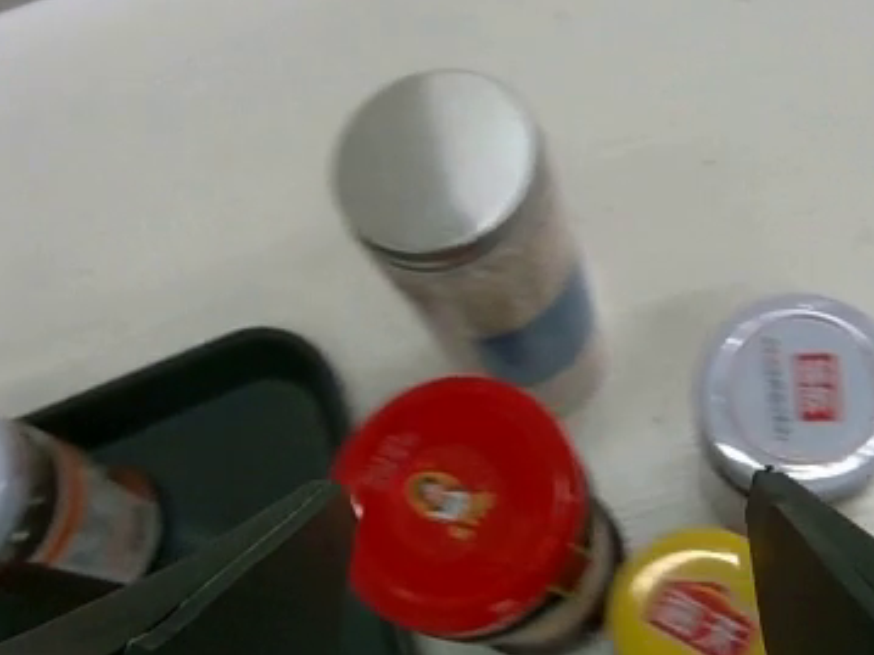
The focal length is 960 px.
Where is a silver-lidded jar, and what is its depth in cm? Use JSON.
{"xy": [441, 174], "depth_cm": 25.6}
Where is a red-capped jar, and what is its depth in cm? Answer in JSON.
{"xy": [485, 544], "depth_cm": 23.5}
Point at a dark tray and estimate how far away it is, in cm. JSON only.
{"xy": [230, 422], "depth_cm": 40.4}
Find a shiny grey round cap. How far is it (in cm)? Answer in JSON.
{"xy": [804, 385], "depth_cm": 27.7}
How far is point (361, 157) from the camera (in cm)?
26.2
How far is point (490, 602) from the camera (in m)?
0.230
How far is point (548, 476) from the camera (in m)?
0.238
